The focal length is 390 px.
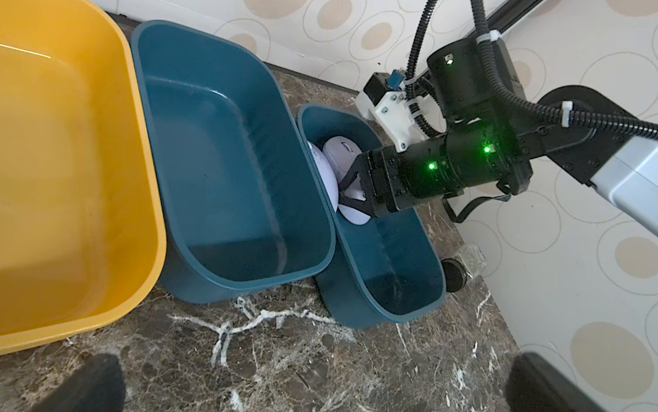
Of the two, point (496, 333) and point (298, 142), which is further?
point (496, 333)

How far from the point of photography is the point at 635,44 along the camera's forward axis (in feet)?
1.980

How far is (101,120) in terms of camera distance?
30.4 cm

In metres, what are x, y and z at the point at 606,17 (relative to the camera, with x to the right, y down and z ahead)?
(0.451, -0.290, 0.624)

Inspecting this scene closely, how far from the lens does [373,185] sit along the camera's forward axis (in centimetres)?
41.9

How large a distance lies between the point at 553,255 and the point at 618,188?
44.1cm

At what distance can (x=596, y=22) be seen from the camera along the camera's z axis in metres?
0.633

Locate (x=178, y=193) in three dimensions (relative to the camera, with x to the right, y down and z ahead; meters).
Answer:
(-0.136, -0.012, 0.346)

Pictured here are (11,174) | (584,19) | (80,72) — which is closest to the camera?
(11,174)

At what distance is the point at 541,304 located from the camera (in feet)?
2.344

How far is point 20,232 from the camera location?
0.247 metres

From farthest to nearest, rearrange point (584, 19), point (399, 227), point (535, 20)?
point (535, 20), point (584, 19), point (399, 227)

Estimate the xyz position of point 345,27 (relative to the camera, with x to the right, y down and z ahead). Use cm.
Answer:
(2.6, -27.0, 60.0)

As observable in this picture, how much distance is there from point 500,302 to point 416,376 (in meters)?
0.363

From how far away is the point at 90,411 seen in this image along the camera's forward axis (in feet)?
0.279

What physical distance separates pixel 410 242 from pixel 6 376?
1.317 ft

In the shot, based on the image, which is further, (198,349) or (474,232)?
(474,232)

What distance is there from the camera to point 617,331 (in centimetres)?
64.8

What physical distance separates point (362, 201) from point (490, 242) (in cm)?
42.1

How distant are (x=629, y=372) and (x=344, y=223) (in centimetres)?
50.5

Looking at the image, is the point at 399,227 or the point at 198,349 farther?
the point at 399,227

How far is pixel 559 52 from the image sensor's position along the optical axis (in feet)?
2.195

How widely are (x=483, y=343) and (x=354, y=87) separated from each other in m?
0.464
